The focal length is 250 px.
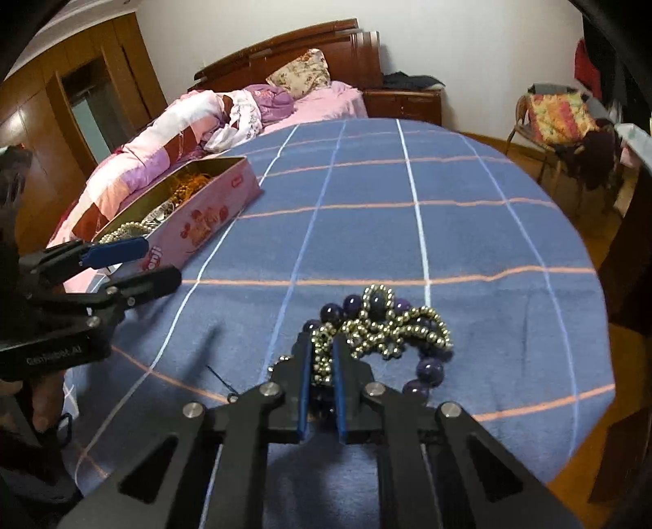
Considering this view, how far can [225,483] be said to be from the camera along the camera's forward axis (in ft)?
0.130

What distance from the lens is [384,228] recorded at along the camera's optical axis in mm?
193

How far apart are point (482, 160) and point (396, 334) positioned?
245 mm

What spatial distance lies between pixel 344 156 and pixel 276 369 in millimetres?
278

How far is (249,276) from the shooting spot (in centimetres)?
19.1

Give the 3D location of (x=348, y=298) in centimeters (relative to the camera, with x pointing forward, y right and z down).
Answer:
(14.2, 1.7, 1.1)

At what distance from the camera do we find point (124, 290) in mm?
104

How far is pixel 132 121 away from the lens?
186.3 centimetres

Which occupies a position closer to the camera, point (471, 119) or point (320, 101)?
point (320, 101)

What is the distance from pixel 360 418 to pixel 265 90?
1510 millimetres

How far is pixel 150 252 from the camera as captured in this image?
0.614 feet

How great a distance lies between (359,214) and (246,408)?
18.2 cm

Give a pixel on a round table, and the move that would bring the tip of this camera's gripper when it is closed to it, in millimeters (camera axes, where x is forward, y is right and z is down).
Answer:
[468,227], offset (40, 118, -77)

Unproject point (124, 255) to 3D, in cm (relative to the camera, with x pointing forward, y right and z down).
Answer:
(15.4, -15.3, -1.8)

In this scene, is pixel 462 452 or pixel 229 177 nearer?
pixel 462 452

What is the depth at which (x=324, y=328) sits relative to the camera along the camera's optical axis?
0.445 feet

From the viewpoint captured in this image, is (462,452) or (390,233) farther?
(390,233)

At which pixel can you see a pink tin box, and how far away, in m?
[203,219], 0.228 m

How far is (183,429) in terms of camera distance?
0.055 m
